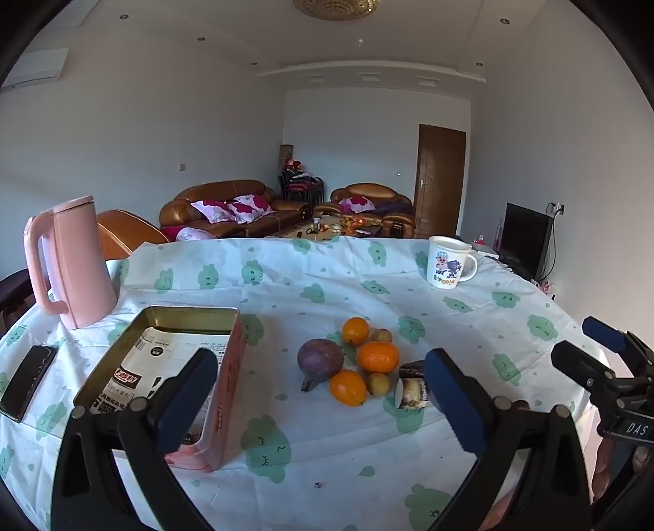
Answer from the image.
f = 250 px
**Question:** Can you estimate how wide the purple round fruit actually is (millimeters)? Digits only.
**Answer:** 46

**Question:** What's the distance to the cartoon mug from the camera position (millimeters)? Digits only.
**Answer:** 467

**Question:** Camera-to-purple round fruit range (millimeters)? Digits only.
**Answer:** 244

